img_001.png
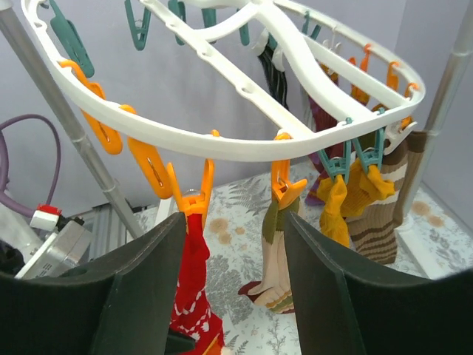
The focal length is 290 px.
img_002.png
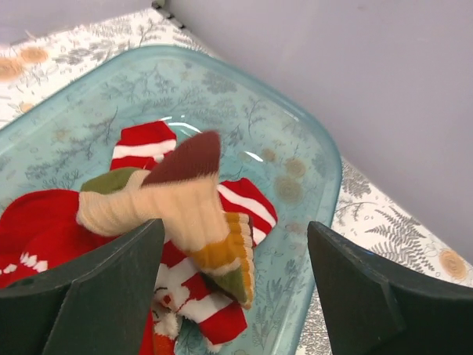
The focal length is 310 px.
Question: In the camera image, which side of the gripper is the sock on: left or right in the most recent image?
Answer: left

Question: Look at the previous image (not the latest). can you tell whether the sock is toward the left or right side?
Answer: right

